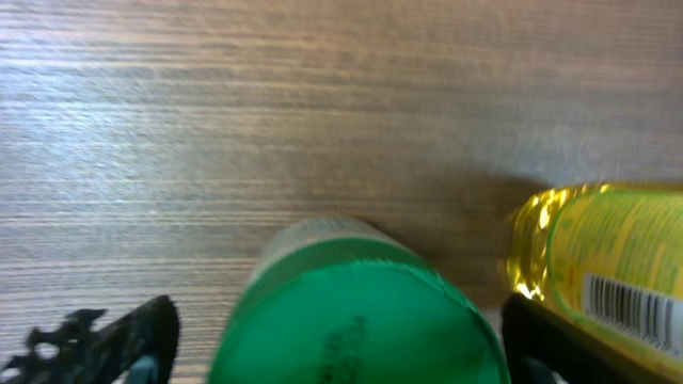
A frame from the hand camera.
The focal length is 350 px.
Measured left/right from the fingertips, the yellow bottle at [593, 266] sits 84 millimetres to the right.
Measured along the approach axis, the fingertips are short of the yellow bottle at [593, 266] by 20 millimetres.
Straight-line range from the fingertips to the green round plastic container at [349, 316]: 26 millimetres.
